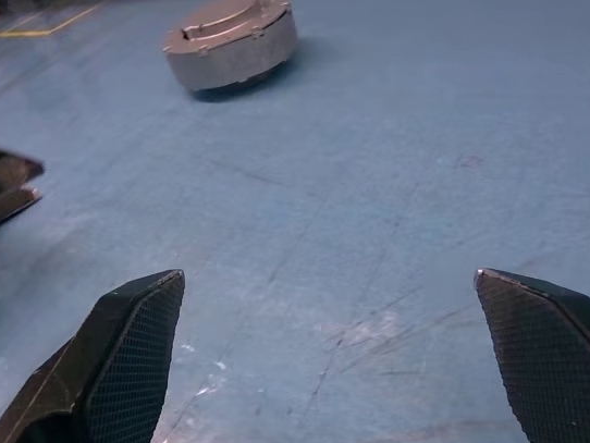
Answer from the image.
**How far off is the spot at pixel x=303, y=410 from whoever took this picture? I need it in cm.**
12.9 cm

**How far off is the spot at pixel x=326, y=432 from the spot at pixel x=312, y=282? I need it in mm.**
57 mm

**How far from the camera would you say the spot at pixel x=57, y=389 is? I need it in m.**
0.059 m

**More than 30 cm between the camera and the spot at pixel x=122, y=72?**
Yes

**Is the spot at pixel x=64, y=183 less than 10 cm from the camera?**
No

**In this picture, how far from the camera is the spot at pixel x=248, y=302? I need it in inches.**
6.5 in

